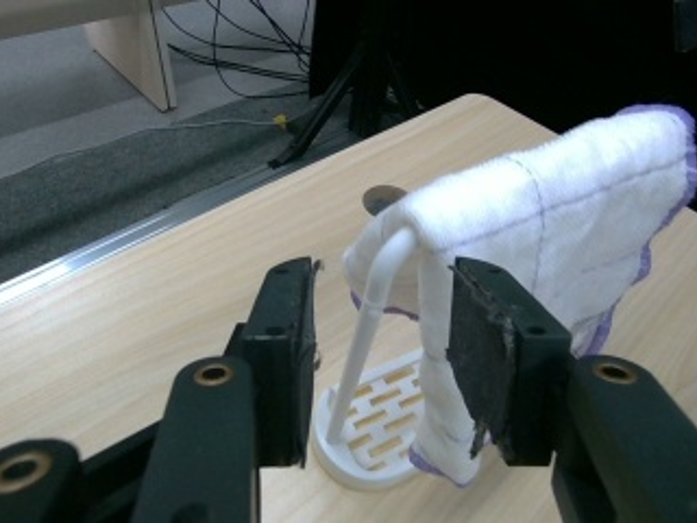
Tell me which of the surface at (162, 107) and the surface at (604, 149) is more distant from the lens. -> The surface at (162, 107).
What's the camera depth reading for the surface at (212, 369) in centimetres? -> Approximately 7.0 cm.
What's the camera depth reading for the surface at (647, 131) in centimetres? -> Approximately 16.9 cm.
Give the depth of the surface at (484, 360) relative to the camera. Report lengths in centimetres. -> Approximately 8.4 cm.
